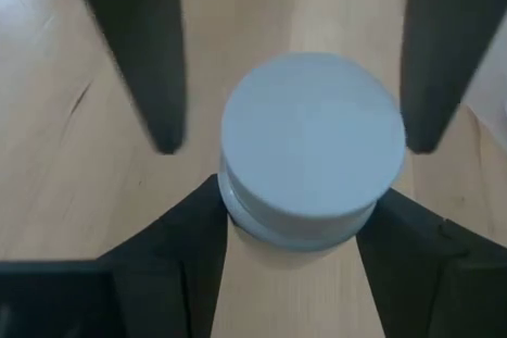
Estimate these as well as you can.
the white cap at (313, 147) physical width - 3.6 cm
